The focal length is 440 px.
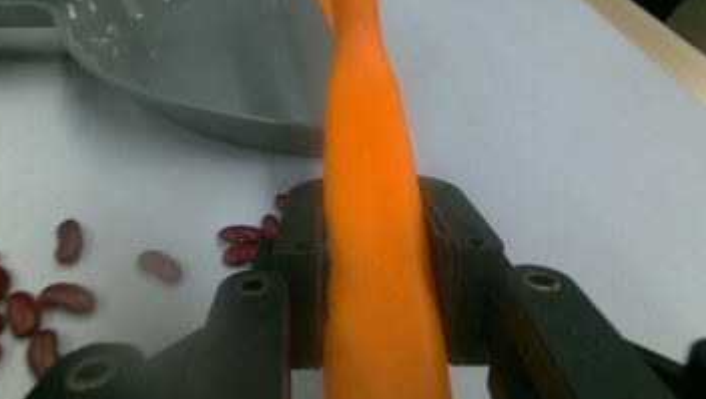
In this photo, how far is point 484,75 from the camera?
10.29 inches

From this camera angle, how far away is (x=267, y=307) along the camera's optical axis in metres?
0.064

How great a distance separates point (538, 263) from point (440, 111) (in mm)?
95

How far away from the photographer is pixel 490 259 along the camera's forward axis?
0.075 m

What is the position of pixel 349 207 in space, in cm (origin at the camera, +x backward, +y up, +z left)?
(-8.9, -0.2, 0.1)

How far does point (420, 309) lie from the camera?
0.256 feet

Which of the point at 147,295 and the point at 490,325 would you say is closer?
the point at 490,325

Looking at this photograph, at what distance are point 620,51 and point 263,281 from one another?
1.070 feet

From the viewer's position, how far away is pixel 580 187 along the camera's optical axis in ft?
0.689

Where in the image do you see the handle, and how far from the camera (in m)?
(378, 251), 0.084 m

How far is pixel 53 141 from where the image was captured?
178 millimetres

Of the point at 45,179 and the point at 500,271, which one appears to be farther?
the point at 45,179

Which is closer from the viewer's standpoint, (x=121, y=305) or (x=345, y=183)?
(x=345, y=183)

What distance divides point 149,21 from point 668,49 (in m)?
0.389

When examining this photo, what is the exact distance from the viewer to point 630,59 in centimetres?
29.9

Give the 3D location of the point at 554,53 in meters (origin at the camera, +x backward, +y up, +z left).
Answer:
(-0.289, 0.096, -0.132)

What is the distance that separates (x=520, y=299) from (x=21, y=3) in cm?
22.6

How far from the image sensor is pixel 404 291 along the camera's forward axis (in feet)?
0.260
